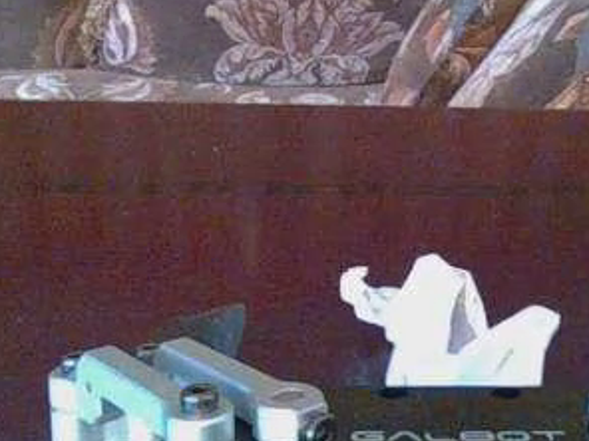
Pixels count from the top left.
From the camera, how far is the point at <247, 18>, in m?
Roughly 1.217 meters.
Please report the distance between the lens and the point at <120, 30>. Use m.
Roughly 1.252 meters from the viewpoint.
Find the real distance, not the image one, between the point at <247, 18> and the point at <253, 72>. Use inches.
It's about 3.4 inches.
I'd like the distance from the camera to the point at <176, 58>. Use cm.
Its depth is about 124.4 centimeters.
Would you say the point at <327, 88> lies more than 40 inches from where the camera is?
yes
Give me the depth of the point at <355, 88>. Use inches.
It's about 48.2 inches away.
